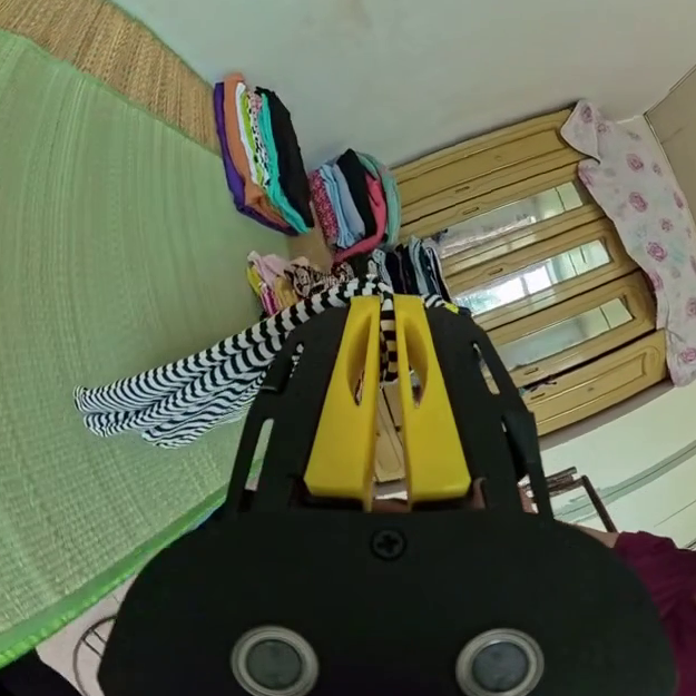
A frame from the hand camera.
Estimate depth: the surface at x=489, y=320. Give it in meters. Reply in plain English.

The camera is separated from the surface at x=489, y=320 by 2.3 meters.

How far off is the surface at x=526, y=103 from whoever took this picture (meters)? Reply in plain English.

The range from the camera to the surface at x=526, y=103 is 1.7 meters.

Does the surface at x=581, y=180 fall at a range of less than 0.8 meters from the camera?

no

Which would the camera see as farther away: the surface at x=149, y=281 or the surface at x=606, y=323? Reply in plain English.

Of the surface at x=149, y=281 and the surface at x=606, y=323, the one with the larger depth is the surface at x=606, y=323.

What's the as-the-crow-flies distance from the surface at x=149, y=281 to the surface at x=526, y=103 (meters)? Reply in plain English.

A straight line from the surface at x=149, y=281 to the surface at x=526, y=103 would be 2.7 meters long.

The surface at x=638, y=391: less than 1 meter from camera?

no

